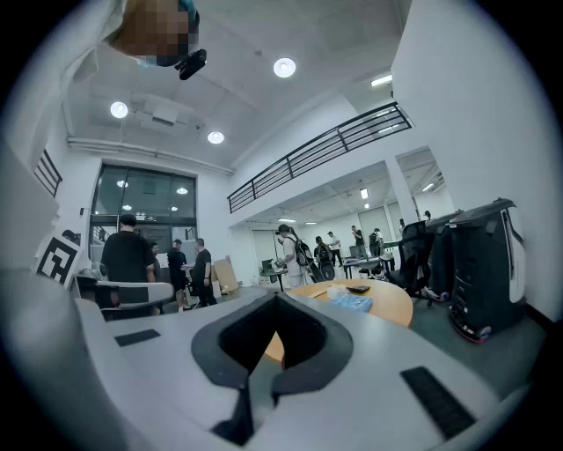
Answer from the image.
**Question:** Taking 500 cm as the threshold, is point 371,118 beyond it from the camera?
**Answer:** Nope.

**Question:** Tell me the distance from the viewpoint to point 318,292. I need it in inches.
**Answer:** 37 in.

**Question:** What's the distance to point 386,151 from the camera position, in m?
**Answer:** 1.90 m.

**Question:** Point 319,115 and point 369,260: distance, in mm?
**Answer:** 3755 mm.

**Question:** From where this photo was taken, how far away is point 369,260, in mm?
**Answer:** 2200 mm.

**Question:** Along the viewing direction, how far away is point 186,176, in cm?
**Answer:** 425 cm.

